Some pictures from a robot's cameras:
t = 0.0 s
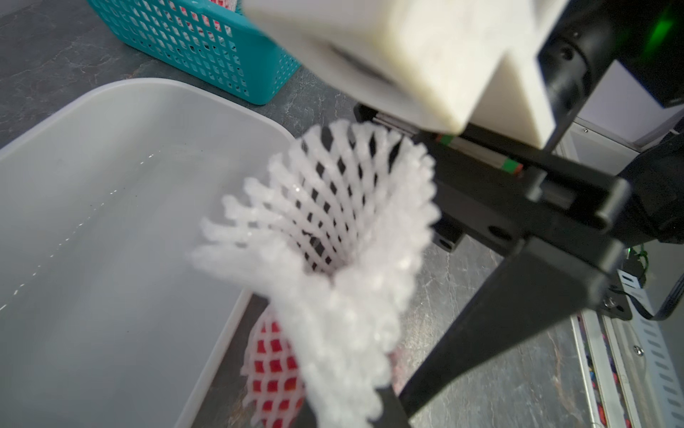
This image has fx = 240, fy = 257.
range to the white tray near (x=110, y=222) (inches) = 7.5
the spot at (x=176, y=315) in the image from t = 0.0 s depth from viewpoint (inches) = 6.9
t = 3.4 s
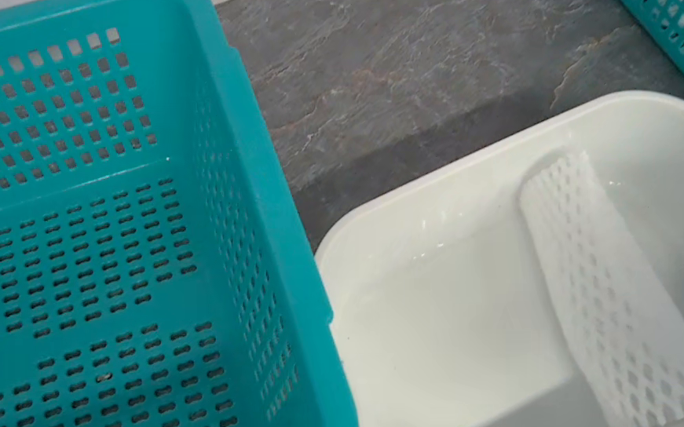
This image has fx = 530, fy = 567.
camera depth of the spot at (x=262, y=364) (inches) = 10.4
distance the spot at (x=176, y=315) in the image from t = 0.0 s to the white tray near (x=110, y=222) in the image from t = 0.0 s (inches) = 3.6
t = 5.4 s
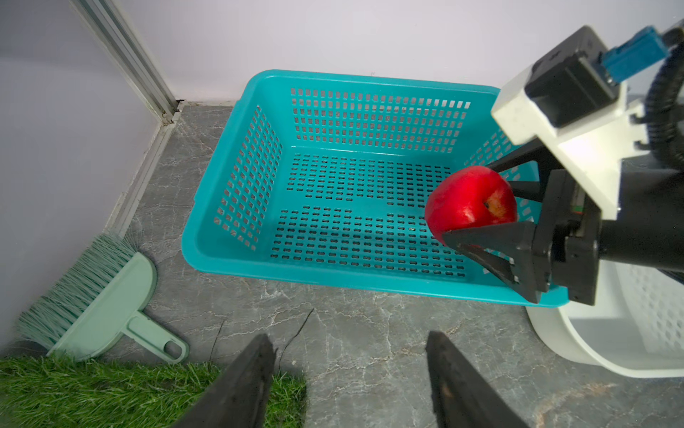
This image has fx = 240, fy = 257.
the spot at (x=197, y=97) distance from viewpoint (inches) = 18.7
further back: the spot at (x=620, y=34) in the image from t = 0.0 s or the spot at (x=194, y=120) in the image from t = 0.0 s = spot at (x=194, y=120) in the image from t = 0.0 s
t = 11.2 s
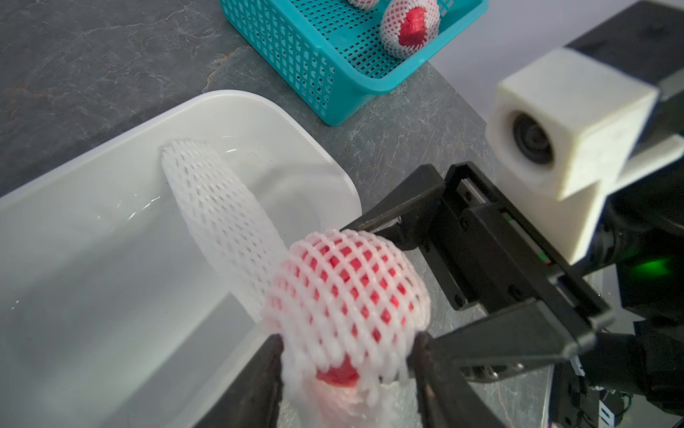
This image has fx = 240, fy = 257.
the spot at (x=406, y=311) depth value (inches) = 3.3
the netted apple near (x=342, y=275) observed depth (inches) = 3.4
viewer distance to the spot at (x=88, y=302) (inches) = 6.7
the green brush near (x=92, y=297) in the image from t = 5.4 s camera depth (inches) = 11.1
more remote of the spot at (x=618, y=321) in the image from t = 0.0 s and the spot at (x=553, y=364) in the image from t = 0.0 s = spot at (x=618, y=321) in the image from t = 0.0 s
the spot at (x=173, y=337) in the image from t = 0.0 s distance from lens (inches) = 6.6
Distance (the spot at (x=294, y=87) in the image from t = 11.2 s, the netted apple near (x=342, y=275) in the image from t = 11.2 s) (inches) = 10.7
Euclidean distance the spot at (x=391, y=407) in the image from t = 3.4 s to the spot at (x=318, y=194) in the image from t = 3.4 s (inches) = 5.3
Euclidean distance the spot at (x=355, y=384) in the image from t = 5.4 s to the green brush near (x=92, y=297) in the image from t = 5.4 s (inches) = 12.6
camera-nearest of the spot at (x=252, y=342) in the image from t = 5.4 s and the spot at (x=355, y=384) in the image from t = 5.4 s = spot at (x=252, y=342) in the image from t = 5.4 s
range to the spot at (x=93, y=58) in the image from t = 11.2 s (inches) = 9.0
